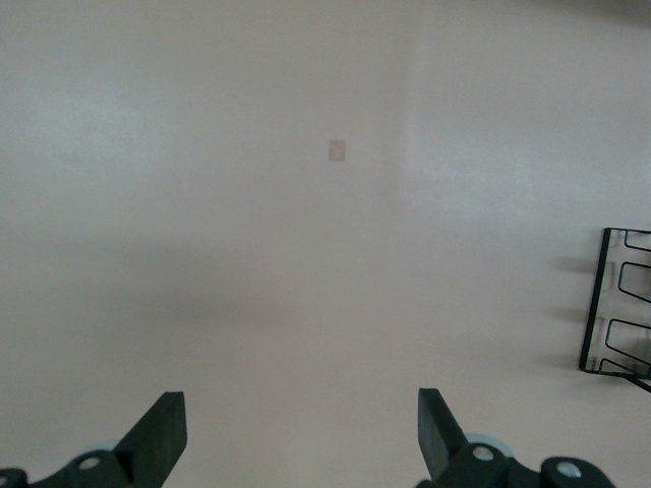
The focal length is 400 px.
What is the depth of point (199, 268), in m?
0.59
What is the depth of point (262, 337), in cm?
60.1
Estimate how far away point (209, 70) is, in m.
0.56
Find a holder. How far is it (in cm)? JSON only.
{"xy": [620, 306], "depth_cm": 59.9}
